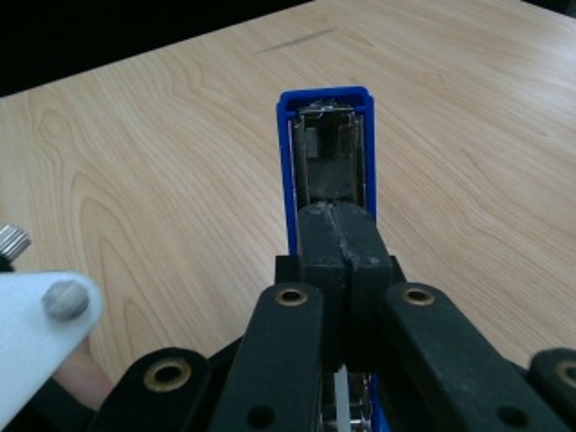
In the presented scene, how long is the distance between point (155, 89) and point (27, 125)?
103mm

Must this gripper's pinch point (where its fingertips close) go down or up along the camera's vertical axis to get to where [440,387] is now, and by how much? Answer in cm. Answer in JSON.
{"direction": "down", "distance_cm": 1.6}

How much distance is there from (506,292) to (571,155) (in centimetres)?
12.5

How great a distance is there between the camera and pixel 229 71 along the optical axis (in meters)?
0.349

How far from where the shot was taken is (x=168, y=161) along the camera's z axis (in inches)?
10.70

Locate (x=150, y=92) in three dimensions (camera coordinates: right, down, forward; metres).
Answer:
(-0.117, -0.105, 0.335)

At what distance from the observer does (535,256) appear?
199 millimetres

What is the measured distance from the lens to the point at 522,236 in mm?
208

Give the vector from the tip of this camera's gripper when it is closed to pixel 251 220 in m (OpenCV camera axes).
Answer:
(-0.034, -0.004, 0.119)

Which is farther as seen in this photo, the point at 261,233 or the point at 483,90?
the point at 483,90

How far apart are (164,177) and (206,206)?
0.138 ft

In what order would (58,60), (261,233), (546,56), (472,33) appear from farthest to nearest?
1. (58,60)
2. (472,33)
3. (546,56)
4. (261,233)

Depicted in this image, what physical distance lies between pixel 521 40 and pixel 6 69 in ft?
1.672

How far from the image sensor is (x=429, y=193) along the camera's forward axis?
0.770 ft

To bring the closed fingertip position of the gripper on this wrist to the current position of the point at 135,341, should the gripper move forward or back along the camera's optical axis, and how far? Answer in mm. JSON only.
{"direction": "forward", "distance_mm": 74}

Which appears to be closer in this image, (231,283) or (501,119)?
(231,283)

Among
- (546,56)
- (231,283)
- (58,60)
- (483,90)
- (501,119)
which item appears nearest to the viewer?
(231,283)

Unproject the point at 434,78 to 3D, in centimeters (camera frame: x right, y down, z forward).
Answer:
(12.2, -11.4, 31.9)

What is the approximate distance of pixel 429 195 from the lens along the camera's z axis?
233 mm

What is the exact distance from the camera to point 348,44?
36.9 centimetres

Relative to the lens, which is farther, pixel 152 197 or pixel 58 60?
pixel 58 60

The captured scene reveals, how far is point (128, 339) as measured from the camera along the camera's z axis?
18.7 centimetres

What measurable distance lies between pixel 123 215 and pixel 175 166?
4.9 cm

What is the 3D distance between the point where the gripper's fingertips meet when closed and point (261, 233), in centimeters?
11.5

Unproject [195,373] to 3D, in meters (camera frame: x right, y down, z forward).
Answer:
(-0.013, 0.023, 0.057)

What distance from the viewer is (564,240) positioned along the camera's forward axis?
20.5 centimetres

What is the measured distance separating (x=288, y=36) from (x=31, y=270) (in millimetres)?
302
